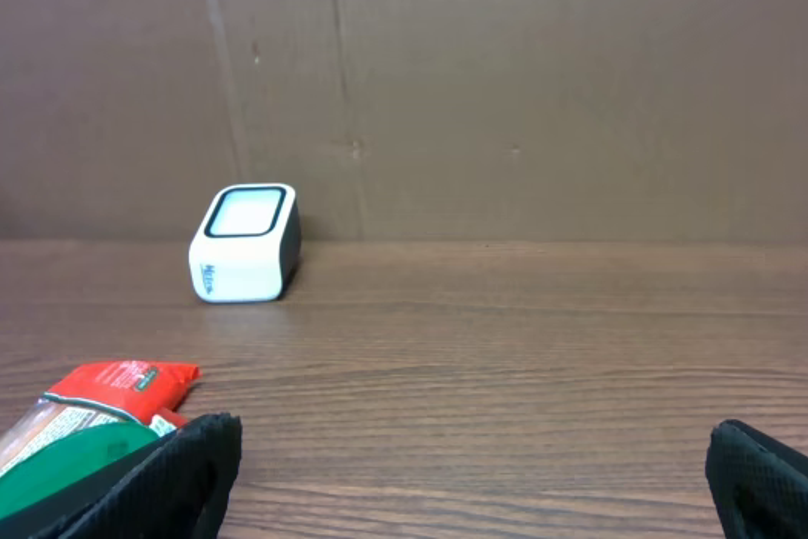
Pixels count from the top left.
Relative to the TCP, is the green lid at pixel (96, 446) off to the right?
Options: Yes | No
No
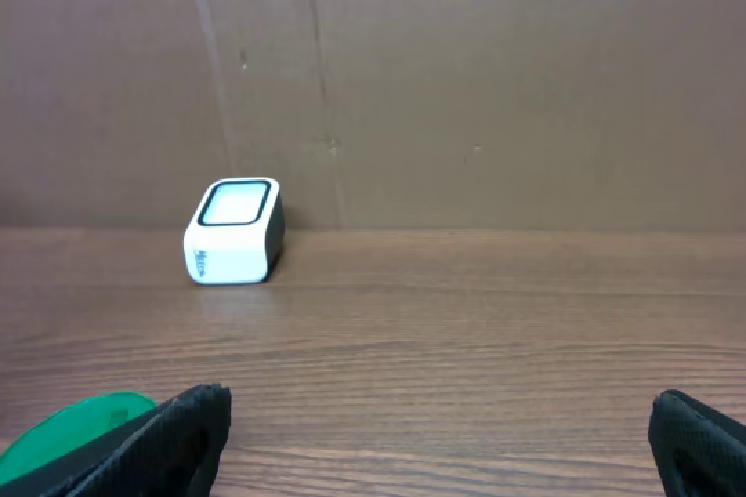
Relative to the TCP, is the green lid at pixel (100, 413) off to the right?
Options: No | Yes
No
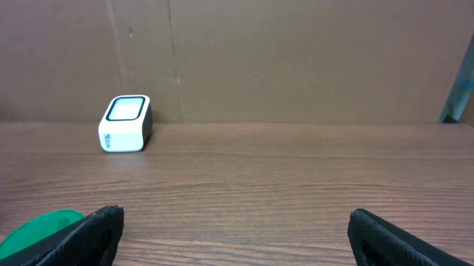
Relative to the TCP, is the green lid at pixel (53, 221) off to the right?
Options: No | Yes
No
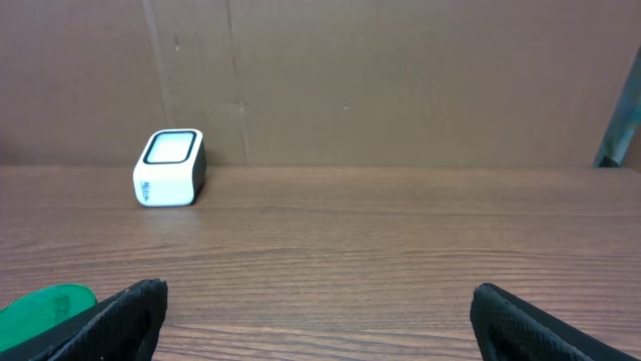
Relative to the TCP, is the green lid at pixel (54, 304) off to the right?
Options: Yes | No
No
